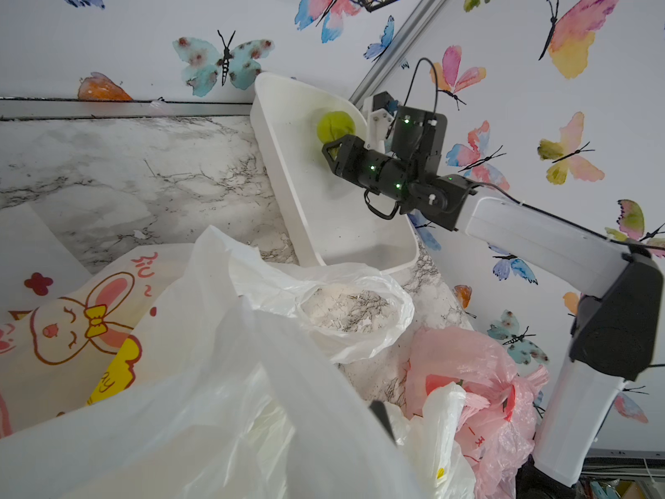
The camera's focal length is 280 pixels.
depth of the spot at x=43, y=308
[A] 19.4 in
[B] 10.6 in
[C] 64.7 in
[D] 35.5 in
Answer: [B]
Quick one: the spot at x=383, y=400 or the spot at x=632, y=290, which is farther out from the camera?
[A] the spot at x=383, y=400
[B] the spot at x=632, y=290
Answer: [A]
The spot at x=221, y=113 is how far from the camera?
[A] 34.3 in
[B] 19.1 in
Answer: [B]
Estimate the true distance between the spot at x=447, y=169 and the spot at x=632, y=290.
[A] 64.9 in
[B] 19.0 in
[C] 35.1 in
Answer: [B]
